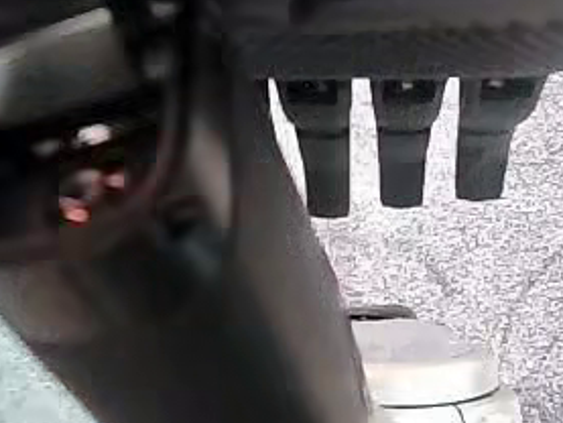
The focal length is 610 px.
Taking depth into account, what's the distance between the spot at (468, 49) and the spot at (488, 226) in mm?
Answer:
About 638 mm.
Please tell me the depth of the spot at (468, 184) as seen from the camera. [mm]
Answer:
Close to 145 mm.
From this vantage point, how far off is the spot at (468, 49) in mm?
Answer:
70 mm or so.
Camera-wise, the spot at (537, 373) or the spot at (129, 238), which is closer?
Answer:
That would be the spot at (129, 238).
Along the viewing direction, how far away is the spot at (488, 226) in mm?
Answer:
It's 670 mm away.
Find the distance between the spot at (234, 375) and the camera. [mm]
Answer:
The spot at (234, 375) sits about 74 mm away.
